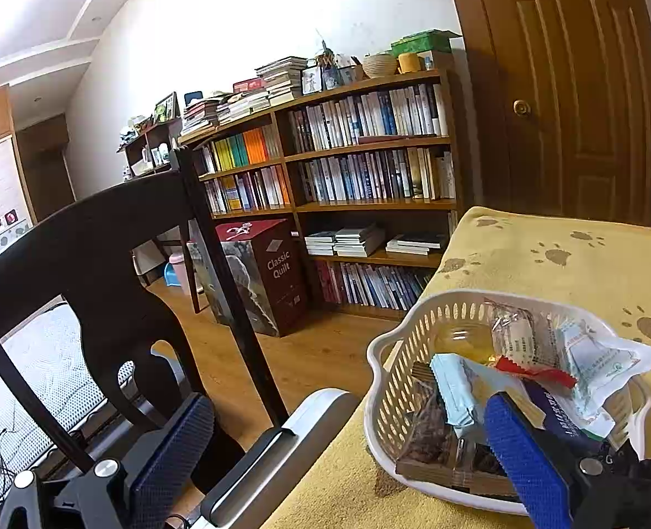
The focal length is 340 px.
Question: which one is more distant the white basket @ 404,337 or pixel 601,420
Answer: When the white basket @ 404,337 and pixel 601,420 are compared by camera distance, the farther is the white basket @ 404,337.

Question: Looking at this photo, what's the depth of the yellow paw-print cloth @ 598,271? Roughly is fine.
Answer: The yellow paw-print cloth @ 598,271 has a depth from the camera of 35 cm.

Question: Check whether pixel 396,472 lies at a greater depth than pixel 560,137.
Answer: no

